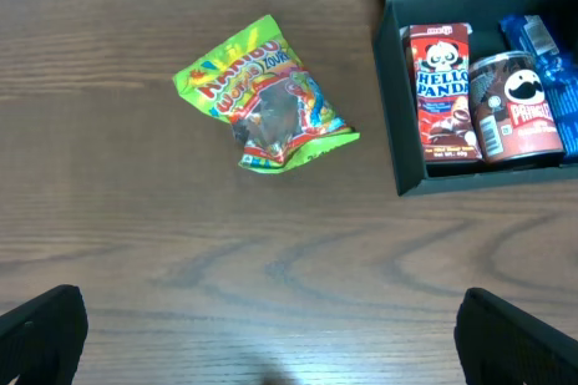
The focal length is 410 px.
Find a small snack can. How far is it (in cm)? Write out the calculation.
Position in the image: (508, 106)
Edge pixels: (494, 56), (527, 163)
Apparent size = sqrt((527 - 494)**2 + (163 - 56)**2) = 112 px
True size ~ 10.8 cm
Depth = focal length * true size / apparent size = 410 * 10.8 / 112 = 39.5 cm
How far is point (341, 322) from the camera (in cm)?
39.8
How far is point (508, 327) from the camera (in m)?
0.075
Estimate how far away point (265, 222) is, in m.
0.425
